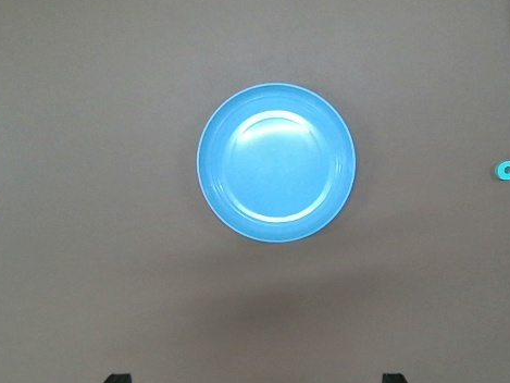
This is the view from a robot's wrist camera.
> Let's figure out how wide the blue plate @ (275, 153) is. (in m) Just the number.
0.196
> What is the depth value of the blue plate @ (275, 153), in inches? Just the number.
21.4
